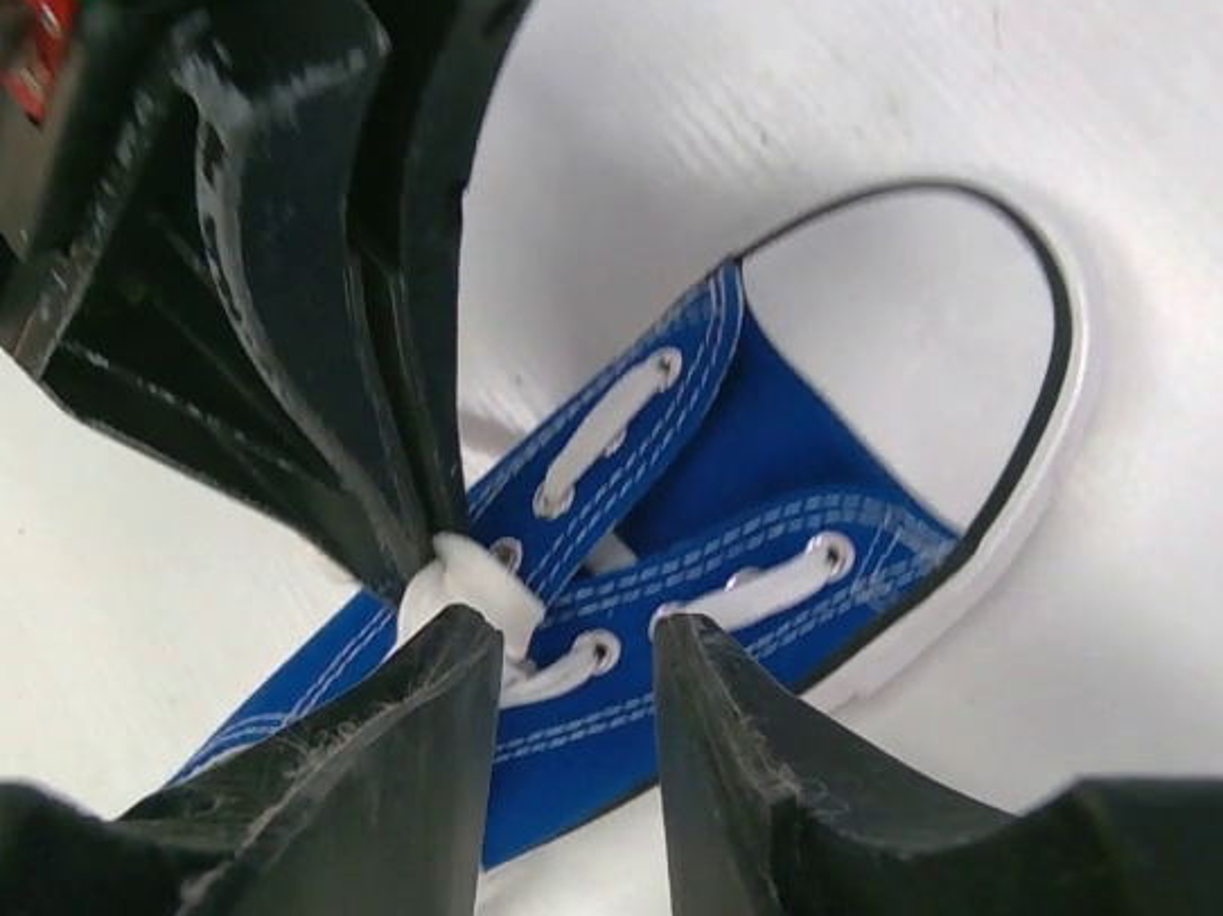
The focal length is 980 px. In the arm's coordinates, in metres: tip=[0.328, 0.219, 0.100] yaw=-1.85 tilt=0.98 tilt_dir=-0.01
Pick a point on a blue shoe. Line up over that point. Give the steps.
Blue shoe: at (718, 501)
Going straight down, the gripper lands at: (652, 620)
Gap right in the picture ≈ 0.011 m
Gap up in the picture ≈ 0.023 m
Picture right, in the arm's axes = (cos(yaw), sin(yaw)) = (cos(-1.85), sin(-1.85)) = (-0.276, -0.961)
Picture up, in the arm's axes = (-sin(yaw), cos(yaw)) = (0.961, -0.276)
Move = gap right × picture right + gap up × picture up = 0.011 × (-0.276, -0.961) + 0.023 × (0.961, -0.276) = (0.019, -0.017) m
Goal = tip + move = (0.328, 0.219) + (0.019, -0.017) = (0.347, 0.202) m
Distance to move = √(0.019² + (-0.017)²) = 0.025 m
Lined up before moving (within 0.02 m)? 0.025 ≥ 0.02, so no
